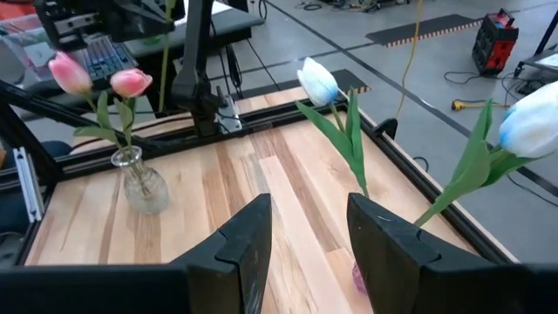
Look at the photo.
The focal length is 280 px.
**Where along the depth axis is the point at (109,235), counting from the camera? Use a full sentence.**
The distance between the lens and the point at (109,235) is 52.4 cm.

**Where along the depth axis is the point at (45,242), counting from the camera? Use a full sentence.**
The distance between the lens and the point at (45,242) is 52.4 cm.

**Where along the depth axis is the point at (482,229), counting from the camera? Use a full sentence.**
The distance between the lens and the point at (482,229) is 45.8 cm.

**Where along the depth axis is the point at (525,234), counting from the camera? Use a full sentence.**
The distance between the lens and the point at (525,234) is 145.4 cm.

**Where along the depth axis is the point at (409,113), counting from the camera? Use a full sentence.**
The distance between the lens and the point at (409,113) is 236.7 cm.

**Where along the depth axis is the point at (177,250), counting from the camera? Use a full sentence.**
The distance between the lens and the point at (177,250) is 48.9 cm.

